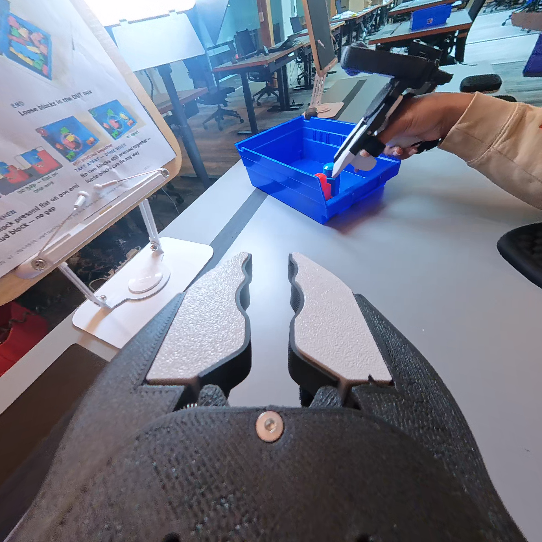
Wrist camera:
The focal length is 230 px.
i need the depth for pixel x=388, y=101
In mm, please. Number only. 328
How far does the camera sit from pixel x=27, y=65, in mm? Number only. 232
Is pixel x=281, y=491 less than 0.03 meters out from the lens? no
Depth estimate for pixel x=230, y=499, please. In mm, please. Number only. 40
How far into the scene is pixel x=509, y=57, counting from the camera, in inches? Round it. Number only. 132
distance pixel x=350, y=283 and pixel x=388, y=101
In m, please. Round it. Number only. 0.27
